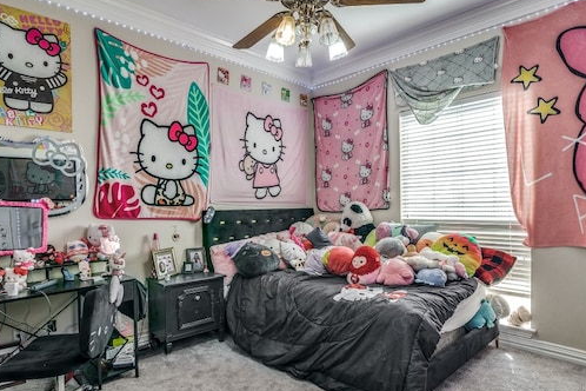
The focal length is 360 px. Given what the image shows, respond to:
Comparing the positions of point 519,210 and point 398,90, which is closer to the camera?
point 519,210

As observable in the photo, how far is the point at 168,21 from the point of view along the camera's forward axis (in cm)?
313

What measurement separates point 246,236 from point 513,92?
8.76 ft

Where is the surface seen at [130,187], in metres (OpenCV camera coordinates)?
(-1.35, -0.06, 2.90)

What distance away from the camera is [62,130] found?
2.58 meters

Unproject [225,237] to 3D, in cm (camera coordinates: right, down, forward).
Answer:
(-67, 42, 346)

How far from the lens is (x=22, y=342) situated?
7.43ft

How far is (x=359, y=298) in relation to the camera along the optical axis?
2.25m

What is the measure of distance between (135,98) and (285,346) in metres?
2.32

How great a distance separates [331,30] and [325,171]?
7.59ft

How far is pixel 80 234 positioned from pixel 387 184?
113 inches

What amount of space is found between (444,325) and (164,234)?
2.32 m

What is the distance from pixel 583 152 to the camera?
2.68 m

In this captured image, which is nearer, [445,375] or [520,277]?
[445,375]

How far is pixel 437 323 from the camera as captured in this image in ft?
6.71

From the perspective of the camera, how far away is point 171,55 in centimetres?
323

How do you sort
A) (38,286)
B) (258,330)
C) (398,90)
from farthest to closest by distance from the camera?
(398,90) → (258,330) → (38,286)

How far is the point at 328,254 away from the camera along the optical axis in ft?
9.53

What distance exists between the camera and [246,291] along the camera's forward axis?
9.70 ft

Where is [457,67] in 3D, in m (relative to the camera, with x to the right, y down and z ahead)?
(1.45, -1.13, 3.31)

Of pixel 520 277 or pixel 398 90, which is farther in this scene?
pixel 398 90

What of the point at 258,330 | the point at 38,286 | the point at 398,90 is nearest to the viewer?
the point at 38,286

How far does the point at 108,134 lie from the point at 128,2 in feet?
3.52
